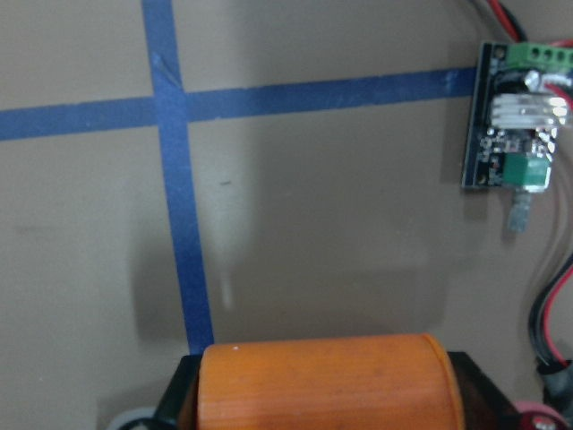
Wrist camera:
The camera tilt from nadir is 11 deg.
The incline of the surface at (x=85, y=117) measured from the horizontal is 0 deg.
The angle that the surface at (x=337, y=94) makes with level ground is 0 deg.
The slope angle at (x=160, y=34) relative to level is 0 deg.
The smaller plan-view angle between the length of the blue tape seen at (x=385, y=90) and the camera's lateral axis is 6 deg.
